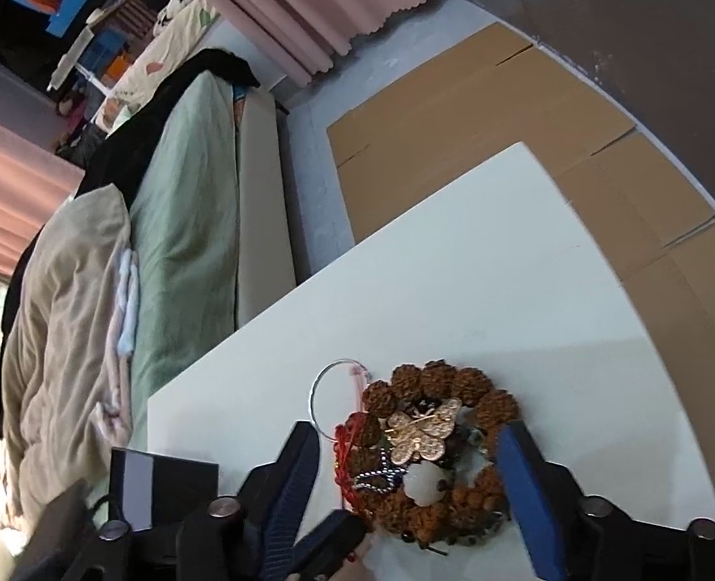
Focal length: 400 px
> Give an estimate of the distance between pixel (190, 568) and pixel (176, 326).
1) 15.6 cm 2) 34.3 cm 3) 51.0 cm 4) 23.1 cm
3) 51.0 cm
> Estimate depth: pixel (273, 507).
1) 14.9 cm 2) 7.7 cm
2) 7.7 cm
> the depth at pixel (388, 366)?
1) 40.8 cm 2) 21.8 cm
2) 21.8 cm
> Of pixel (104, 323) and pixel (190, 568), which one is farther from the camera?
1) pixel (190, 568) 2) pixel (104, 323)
2) pixel (104, 323)
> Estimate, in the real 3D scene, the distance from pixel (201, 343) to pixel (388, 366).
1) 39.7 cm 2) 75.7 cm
1) 39.7 cm
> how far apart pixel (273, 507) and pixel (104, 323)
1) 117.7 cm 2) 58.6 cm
2) 58.6 cm
